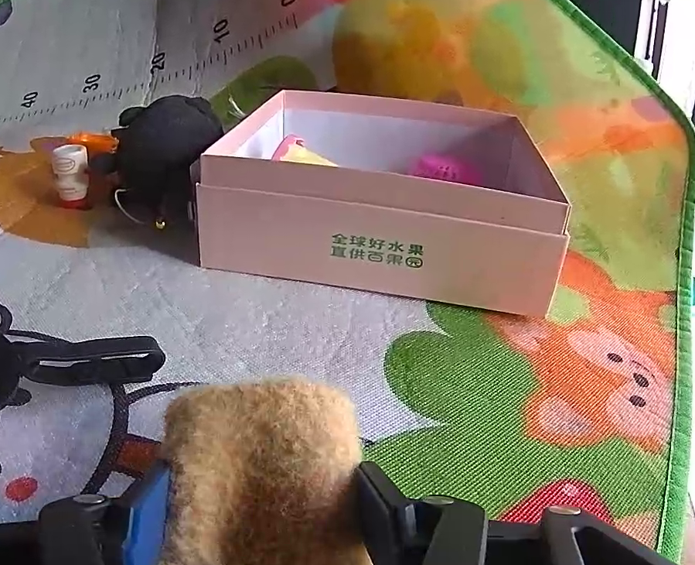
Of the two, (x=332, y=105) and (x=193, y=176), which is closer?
(x=193, y=176)

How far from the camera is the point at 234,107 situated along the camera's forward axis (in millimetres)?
603

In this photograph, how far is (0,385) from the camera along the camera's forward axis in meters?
0.16

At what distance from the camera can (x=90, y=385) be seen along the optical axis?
227 mm

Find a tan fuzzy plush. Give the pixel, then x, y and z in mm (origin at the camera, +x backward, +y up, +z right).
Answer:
(265, 472), at (-133, -46, -19)

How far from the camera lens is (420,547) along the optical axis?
97 mm

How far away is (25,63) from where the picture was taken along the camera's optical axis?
72.4cm

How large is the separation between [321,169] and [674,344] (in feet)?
0.77

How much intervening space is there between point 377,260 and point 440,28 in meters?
0.31

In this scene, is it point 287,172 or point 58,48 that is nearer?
point 287,172

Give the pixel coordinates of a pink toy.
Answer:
(443, 169)

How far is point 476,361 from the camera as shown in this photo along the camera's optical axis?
278mm

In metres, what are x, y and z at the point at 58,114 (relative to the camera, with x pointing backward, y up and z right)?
(-0.657, 0.226, -0.364)

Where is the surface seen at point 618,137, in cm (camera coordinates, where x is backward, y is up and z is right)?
(-46.6, 13.2, 24.5)

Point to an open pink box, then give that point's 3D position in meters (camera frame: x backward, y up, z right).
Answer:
(376, 246), at (-0.305, 0.019, 0.015)

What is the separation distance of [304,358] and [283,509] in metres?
0.14

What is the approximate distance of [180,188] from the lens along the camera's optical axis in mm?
344

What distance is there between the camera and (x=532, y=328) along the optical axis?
31.0cm

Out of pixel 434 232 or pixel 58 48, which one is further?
pixel 58 48

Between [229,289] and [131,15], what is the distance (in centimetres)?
59.3

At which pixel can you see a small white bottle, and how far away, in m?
[70,166], 0.372 m
